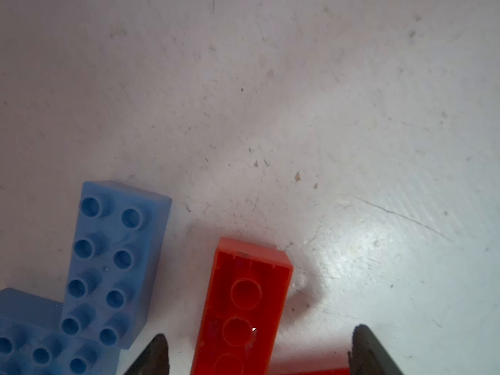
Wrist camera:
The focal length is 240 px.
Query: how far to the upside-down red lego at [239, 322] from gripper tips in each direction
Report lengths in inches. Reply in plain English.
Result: 0.0 inches to the right, 0.0 inches up and 0.5 inches forward.
